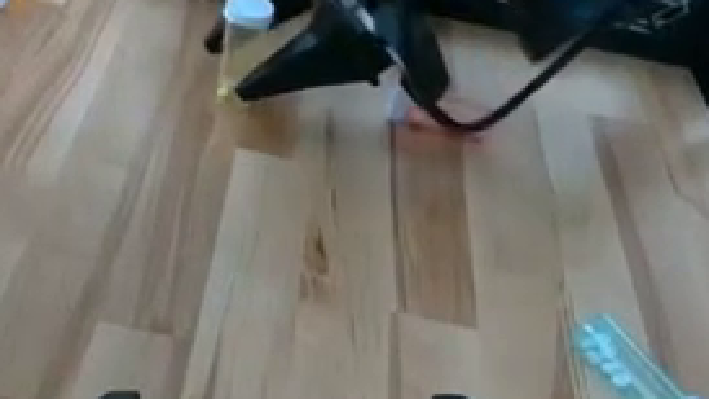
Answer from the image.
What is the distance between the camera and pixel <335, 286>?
From the viewpoint of this photo, pixel <335, 286> is 411 mm away.

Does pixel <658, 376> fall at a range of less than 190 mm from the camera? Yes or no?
No

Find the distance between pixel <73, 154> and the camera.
Pixel <73, 154> is at a depth of 436 mm.

